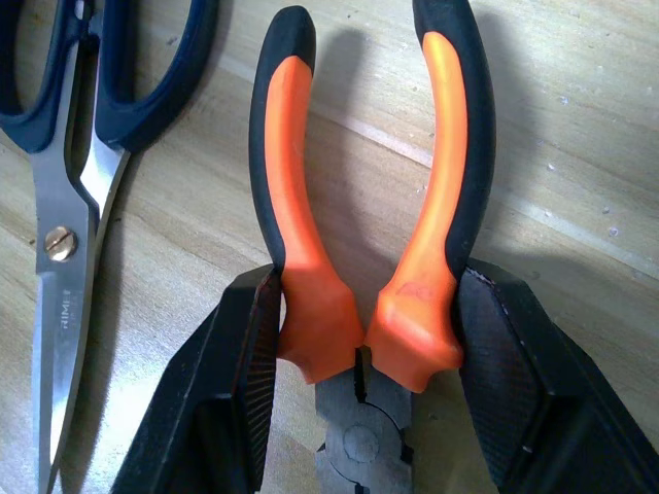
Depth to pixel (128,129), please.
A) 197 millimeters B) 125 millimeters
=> B) 125 millimeters
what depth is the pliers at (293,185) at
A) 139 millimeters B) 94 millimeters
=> B) 94 millimeters
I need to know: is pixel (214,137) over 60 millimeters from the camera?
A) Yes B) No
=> A) Yes
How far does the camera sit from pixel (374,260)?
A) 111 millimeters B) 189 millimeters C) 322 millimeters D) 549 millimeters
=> A) 111 millimeters
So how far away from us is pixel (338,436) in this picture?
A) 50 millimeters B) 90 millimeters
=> B) 90 millimeters
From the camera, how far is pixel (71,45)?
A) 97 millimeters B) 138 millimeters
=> B) 138 millimeters
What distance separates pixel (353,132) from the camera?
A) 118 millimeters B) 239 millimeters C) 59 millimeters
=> A) 118 millimeters
